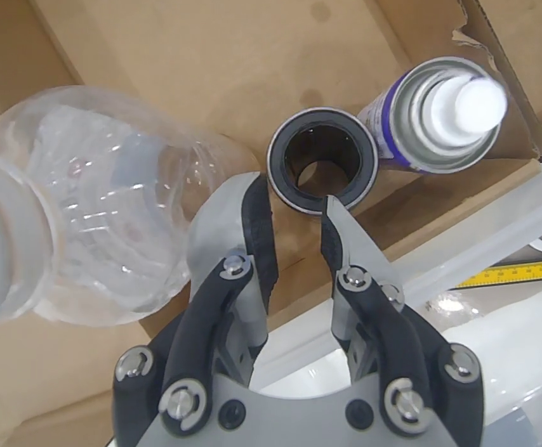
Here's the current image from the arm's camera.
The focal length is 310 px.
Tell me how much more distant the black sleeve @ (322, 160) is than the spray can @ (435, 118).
4.1 inches

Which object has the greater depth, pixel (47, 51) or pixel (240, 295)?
pixel (47, 51)

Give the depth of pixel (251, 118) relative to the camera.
8.1 inches

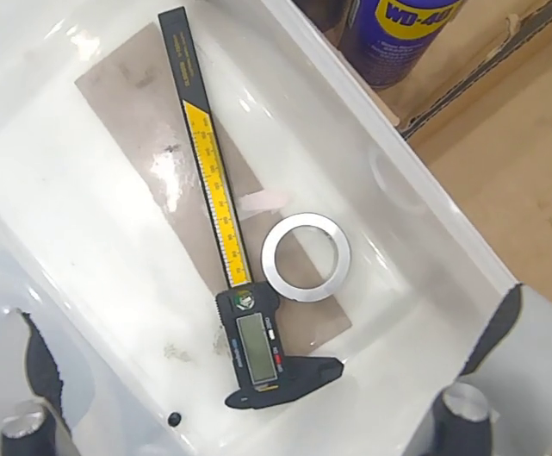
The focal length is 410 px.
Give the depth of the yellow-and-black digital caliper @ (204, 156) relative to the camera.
9.5 inches

